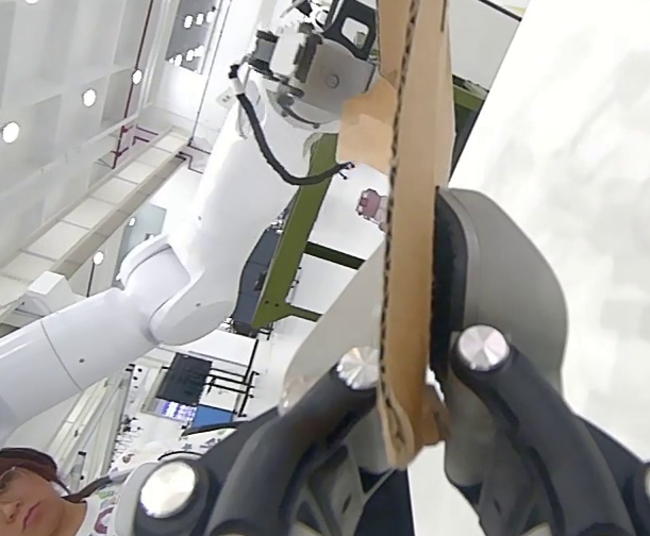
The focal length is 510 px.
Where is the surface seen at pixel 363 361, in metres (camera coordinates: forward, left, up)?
(0.089, -0.006, -0.015)

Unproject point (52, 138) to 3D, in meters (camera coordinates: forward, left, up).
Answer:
(6.038, 2.908, 1.419)

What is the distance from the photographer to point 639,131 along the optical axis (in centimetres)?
30.0

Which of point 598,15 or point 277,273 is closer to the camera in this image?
point 598,15

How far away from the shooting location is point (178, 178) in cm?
654.4

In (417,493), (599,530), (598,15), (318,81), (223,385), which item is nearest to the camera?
(599,530)

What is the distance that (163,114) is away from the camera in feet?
21.972

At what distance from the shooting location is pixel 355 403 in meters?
0.083

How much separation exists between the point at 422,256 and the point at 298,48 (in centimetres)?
22.9

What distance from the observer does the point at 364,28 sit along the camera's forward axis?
0.349 m

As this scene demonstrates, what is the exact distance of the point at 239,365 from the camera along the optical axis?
5.170 meters

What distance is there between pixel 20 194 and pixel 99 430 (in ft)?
8.423

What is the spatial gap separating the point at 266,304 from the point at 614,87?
38.03 inches

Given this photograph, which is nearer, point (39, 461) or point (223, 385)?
point (39, 461)

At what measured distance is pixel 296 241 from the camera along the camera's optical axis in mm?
1129

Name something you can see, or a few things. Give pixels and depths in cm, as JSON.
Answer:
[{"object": "carton", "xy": [416, 109], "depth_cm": 9.3}]

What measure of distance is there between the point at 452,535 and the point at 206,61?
6.676 meters

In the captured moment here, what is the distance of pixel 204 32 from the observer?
20.311ft
